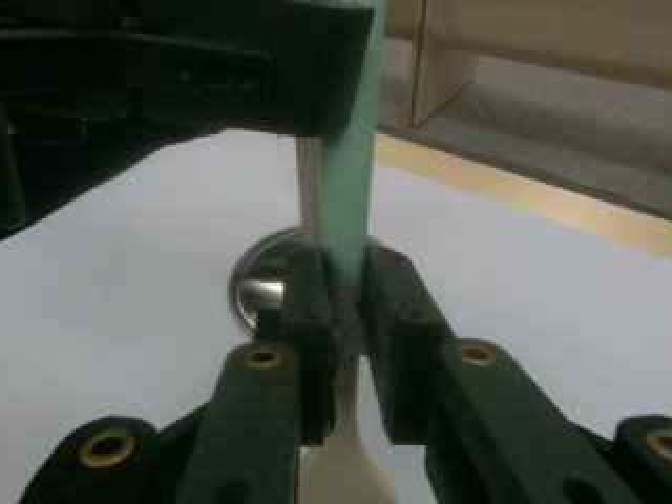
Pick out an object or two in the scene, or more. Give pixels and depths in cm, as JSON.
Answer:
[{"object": "mint-green spatula handle", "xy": [347, 158], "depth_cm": 8.0}]

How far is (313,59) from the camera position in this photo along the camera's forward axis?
64 millimetres

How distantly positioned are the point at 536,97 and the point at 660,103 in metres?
0.504

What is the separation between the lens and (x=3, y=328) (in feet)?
1.103

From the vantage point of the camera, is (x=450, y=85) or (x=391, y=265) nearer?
(x=391, y=265)

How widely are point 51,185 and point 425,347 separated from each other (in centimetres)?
50.8

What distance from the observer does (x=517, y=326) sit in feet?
1.152

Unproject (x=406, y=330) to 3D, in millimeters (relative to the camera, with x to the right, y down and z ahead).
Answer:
(11, 13, 76)

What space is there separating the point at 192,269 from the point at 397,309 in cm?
33.6

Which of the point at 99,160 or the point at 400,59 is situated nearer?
the point at 99,160

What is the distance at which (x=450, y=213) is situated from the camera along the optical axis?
449 millimetres

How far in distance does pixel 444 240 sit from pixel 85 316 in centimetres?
31.1

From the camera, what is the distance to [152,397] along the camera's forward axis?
0.300m

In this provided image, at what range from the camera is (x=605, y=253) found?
41.1 centimetres

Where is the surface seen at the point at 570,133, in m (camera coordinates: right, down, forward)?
(0.938, -0.478, 1.904)

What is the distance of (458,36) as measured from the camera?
1.642 metres

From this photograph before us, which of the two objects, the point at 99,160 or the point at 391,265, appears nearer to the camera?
the point at 391,265

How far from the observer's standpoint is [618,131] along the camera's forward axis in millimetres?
1918
